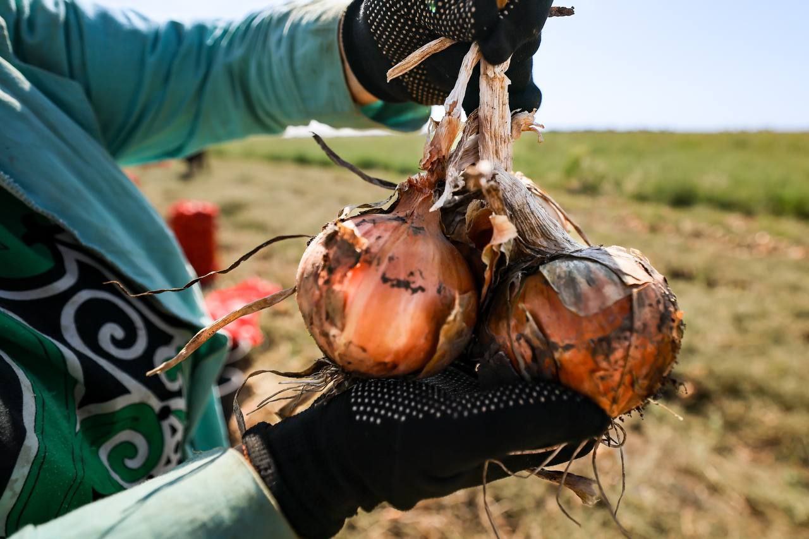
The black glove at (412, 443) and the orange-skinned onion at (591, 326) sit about 10.4 centimeters from each other.
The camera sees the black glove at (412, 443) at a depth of 33.5 centimeters.
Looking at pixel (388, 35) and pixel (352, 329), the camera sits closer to pixel (352, 329).
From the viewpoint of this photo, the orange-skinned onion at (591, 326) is 34.0 centimeters away.
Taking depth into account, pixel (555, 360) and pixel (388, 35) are 24.9 centimeters apart.
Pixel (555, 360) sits 34.6 centimeters from the camera.
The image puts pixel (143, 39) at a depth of 50.6 centimeters.
